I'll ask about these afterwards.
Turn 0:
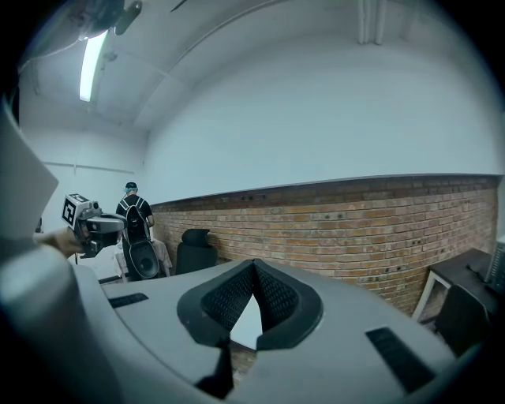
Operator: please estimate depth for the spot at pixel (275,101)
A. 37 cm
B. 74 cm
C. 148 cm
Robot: B. 74 cm
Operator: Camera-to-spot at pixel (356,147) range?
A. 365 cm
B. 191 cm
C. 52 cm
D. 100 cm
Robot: C. 52 cm
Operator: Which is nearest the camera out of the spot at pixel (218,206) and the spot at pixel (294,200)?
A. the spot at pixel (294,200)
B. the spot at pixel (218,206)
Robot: A. the spot at pixel (294,200)
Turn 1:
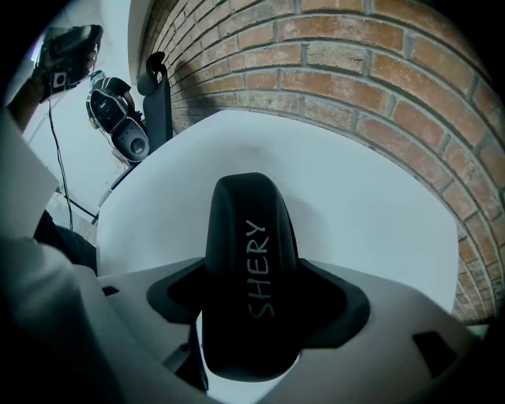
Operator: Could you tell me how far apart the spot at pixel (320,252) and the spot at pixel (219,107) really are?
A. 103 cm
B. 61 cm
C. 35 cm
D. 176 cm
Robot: B. 61 cm
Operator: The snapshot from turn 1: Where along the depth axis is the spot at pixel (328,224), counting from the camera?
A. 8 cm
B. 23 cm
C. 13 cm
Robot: C. 13 cm
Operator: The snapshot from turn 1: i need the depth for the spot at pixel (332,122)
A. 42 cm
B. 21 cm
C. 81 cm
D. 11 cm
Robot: B. 21 cm
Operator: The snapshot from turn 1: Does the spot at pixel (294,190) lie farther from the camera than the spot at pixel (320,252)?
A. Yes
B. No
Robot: A. Yes
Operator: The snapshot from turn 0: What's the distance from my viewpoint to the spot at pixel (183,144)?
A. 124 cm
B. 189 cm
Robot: A. 124 cm
